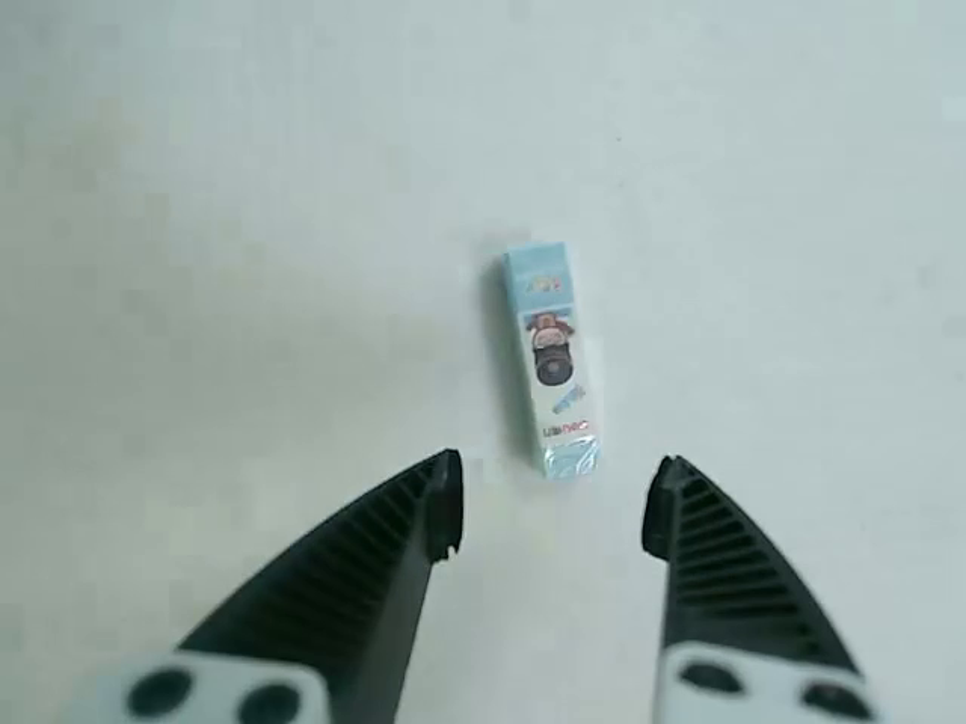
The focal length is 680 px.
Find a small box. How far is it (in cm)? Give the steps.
Location: (535, 270)
Edges: (532, 246), (575, 474)
Span in pixels = √((575 − 532)² + (474 − 246)²) = 232 px
Real span ≈ 6.7 cm
Depth = focal length × real span / span in pixels = 680 × 6.7 / 232 = 19.6 cm
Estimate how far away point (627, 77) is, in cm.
19.1
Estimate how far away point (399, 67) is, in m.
0.19
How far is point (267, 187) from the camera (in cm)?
18.9
